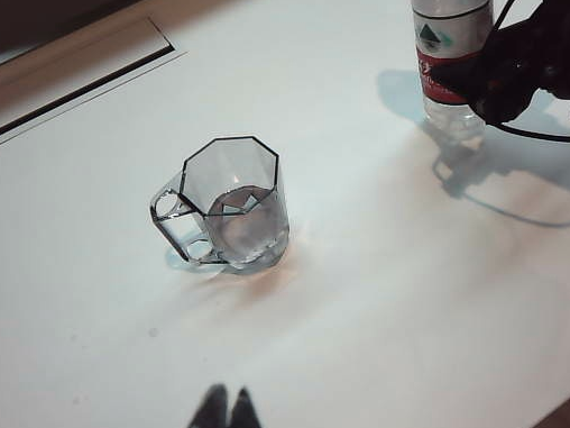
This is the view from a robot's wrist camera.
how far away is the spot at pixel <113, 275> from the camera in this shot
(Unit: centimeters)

Around 47.8 centimeters.

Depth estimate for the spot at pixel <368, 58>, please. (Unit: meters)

The depth is 0.594 meters.

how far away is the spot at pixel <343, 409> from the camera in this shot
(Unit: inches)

15.0 inches.

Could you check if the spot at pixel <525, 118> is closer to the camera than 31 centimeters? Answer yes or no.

no

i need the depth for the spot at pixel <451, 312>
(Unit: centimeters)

Somewhere near 41.0 centimeters.

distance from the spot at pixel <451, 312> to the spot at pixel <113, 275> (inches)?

They're about 11.9 inches apart.

